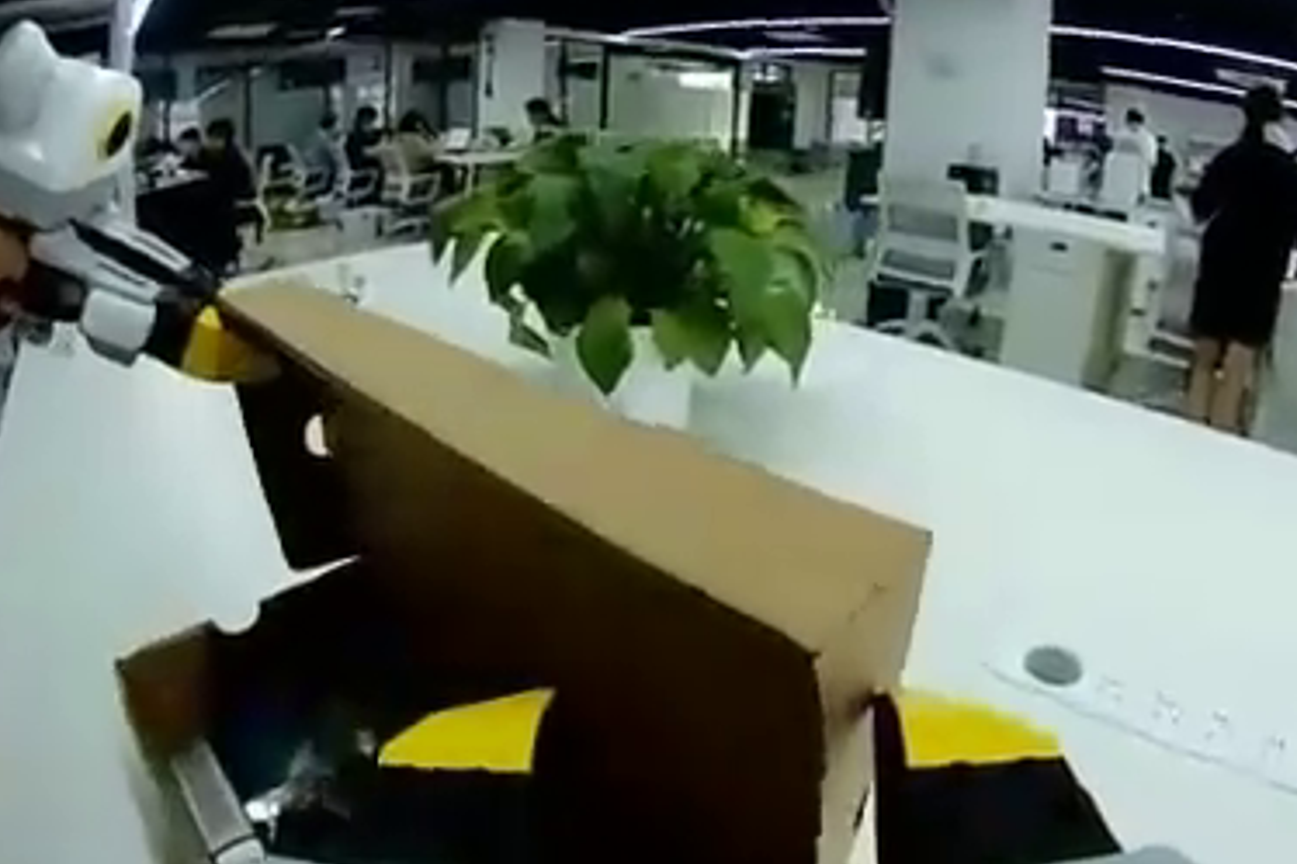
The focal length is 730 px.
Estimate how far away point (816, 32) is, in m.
5.521
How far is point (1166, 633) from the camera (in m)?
0.438
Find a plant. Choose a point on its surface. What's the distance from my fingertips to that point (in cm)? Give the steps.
Where the fingertips would meet: pixel (774, 678), depth ≈ 12.8 cm
Plant: pixel (622, 237), depth ≈ 59.4 cm
Ahead = object depth − fingertip depth = 59.4 − 12.8 = 46.6 cm
Right of the fingertips ≈ -8.6 cm
Down from the fingertips ≈ -17.3 cm
Total distance = √(ahead² + right² + down²) = √(46.6² + (-8.6)² + (-17.3)²) = 50.4 cm
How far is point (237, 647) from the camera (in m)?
0.296
